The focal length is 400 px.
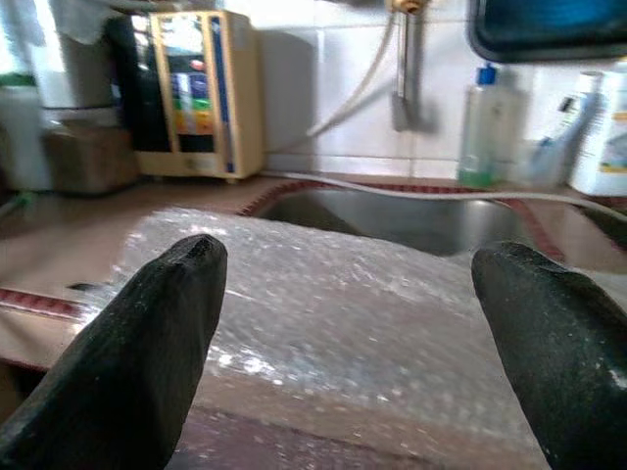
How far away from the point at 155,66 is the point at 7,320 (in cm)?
46.9

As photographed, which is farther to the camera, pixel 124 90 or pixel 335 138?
pixel 335 138

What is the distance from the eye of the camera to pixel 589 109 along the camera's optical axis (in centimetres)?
59.7

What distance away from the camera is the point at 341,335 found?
11.41 inches

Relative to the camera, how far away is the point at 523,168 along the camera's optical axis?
2.185 ft

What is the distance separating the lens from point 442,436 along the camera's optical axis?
0.806 ft

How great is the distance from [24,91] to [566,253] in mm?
850

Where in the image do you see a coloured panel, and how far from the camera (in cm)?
(201, 93), 66.4 cm

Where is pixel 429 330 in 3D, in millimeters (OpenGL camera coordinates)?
(86, -74, -285)

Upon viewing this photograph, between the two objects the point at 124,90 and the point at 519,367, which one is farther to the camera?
the point at 124,90

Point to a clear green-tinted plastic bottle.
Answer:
(482, 128)

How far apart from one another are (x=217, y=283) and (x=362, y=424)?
0.21 metres

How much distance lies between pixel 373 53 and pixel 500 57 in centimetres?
21.9

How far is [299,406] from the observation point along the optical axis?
270 mm

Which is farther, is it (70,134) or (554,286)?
(70,134)

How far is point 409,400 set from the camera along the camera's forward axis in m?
0.25

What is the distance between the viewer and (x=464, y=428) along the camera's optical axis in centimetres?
23.7

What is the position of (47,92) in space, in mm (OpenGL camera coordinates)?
(-432, 225, -638)

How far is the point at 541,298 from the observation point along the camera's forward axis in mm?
74
